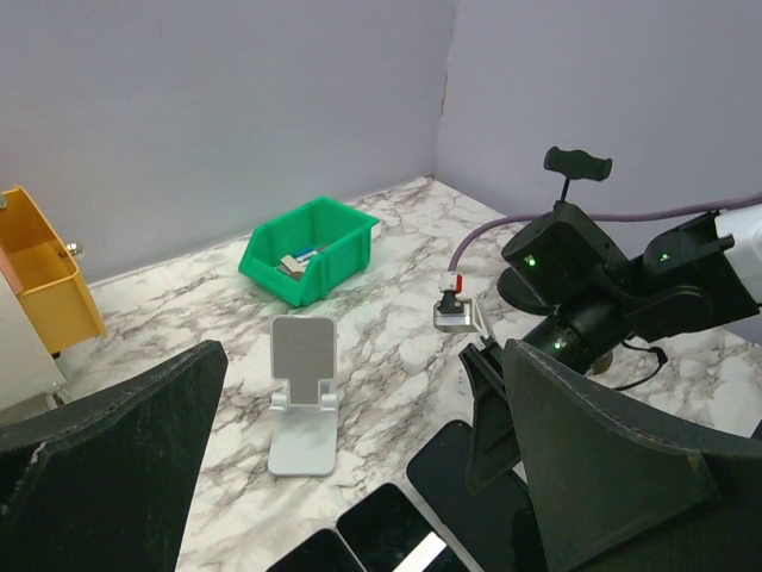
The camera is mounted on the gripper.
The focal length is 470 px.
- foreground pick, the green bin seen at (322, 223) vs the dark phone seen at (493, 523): The dark phone
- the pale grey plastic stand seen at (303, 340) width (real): 0.065 m
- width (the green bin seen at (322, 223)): 0.160 m
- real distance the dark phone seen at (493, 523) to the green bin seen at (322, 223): 0.505 m
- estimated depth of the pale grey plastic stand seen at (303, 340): 0.460 m
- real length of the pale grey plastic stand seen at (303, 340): 0.155 m
